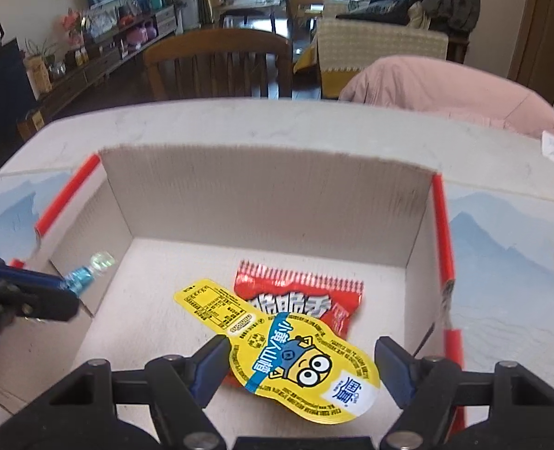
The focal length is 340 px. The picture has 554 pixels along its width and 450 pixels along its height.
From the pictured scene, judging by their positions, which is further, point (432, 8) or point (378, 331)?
point (432, 8)

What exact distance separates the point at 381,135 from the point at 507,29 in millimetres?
1768

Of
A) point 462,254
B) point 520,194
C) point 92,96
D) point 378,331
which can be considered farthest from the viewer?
point 92,96

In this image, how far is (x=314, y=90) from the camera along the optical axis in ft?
7.119

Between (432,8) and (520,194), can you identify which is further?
(432,8)

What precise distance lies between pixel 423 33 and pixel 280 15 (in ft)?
7.884

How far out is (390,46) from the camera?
156.9 centimetres

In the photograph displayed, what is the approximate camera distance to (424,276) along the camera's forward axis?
0.691 ft

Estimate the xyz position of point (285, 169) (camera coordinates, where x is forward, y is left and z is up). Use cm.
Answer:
(25.1, -0.6, 4.1)

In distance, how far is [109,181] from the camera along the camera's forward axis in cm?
29.0

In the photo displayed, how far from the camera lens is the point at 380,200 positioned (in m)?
0.248

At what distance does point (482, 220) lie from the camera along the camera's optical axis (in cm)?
32.8

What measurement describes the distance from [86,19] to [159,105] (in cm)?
318.5

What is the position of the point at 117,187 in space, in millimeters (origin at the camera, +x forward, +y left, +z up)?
(294, 147, 37)

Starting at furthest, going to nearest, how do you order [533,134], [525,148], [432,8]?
1. [432,8]
2. [533,134]
3. [525,148]

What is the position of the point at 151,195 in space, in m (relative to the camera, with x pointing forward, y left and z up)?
(0.294, 0.112, 0.028)

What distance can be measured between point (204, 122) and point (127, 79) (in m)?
3.008

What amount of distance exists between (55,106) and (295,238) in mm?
2755

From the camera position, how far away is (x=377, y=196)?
246 millimetres

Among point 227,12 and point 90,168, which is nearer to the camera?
point 90,168

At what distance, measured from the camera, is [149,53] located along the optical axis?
876 millimetres

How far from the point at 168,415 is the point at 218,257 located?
255 millimetres

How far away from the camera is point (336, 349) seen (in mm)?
138
